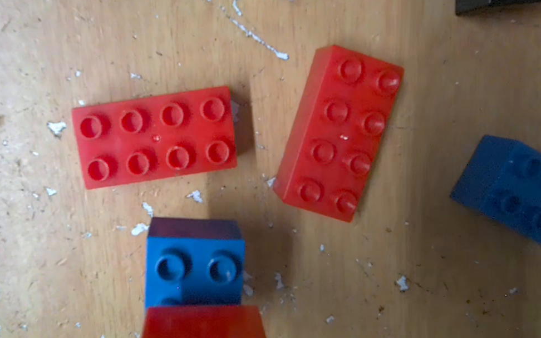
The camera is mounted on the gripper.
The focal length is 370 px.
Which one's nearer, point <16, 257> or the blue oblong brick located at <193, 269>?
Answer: The blue oblong brick located at <193, 269> sits closer.
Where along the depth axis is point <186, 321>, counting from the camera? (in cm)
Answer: Around 9.1 cm.
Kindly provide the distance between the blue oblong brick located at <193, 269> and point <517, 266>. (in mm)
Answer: It comes to 174 mm.
